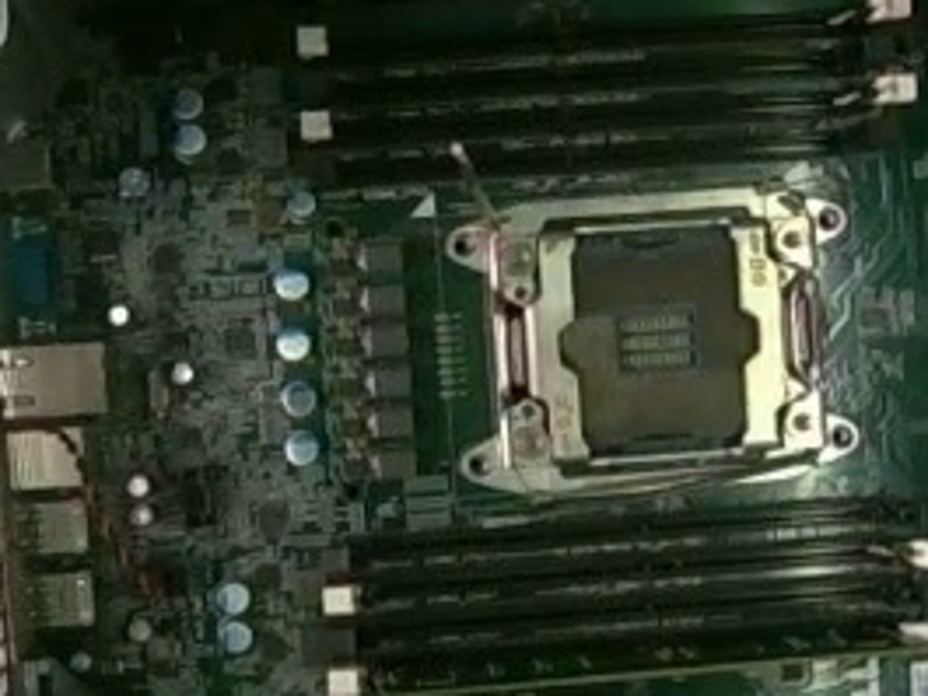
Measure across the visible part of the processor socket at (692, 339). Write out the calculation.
Real size ≈ 8.3 cm
Edge pixels: (491, 353), (816, 332)
Apparent size = √((816 - 491)² + (353 - 332)²) = 326 px
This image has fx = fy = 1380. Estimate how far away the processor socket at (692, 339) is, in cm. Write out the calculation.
Depth = focal length × real size / apparent size = 1380 × 8.3 / 326 = 35.1 cm
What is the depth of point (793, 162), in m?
0.35
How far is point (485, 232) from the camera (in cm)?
34.8
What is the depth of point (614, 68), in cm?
34.7
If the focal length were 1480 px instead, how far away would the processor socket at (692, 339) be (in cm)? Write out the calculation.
Depth = focal length × real size / apparent size = 1480 × 8.3 / 326 = 37.7 cm
